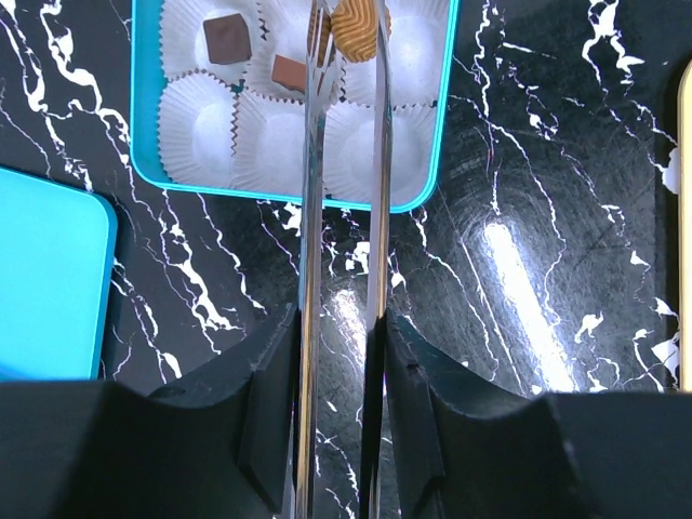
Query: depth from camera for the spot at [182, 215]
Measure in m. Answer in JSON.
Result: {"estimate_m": 0.318}
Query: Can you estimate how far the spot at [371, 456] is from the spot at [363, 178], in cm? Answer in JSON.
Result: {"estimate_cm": 17.8}
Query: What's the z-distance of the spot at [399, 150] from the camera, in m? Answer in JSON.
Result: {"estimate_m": 0.259}
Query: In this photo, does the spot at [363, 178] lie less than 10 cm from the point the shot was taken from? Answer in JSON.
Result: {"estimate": false}
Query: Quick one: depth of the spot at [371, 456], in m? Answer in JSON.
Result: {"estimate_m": 0.130}
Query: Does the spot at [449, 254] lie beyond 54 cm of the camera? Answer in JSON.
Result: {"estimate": false}
